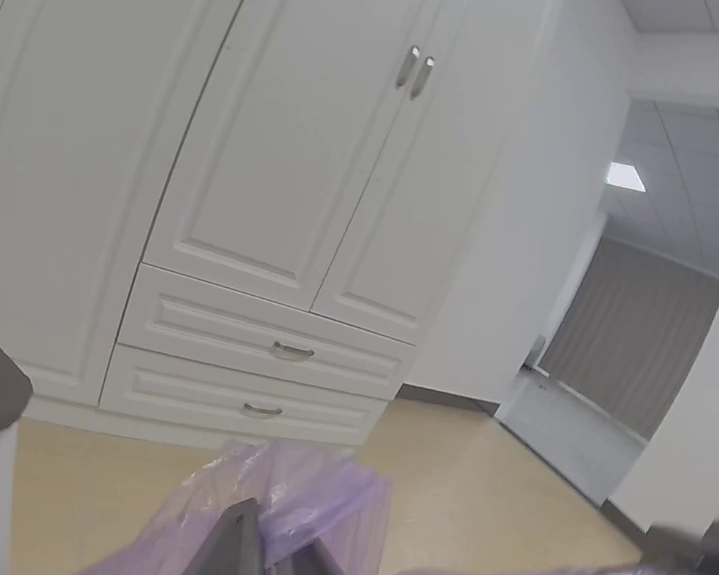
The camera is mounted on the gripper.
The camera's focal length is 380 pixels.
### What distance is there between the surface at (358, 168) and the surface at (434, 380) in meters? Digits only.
1.557

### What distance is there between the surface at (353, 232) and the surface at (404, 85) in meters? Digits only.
0.354

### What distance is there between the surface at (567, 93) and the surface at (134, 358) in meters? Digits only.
2.400

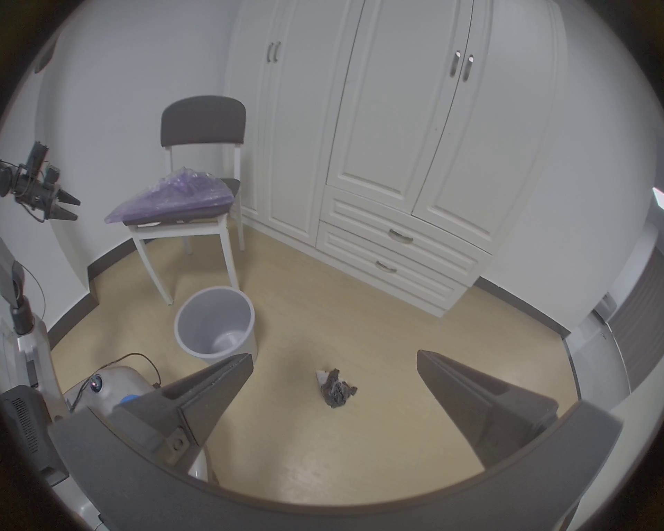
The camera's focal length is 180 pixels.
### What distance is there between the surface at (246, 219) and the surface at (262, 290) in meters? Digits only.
0.629

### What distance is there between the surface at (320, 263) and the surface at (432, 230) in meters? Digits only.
0.628

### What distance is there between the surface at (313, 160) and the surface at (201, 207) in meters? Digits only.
0.526

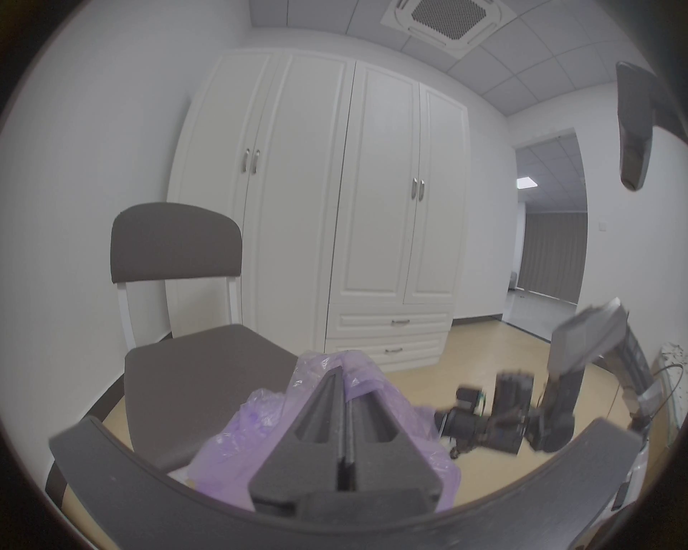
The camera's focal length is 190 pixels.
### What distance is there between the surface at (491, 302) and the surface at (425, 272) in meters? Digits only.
1.734

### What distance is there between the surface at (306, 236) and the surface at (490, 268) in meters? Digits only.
2.123

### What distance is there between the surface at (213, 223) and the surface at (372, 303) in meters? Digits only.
0.748

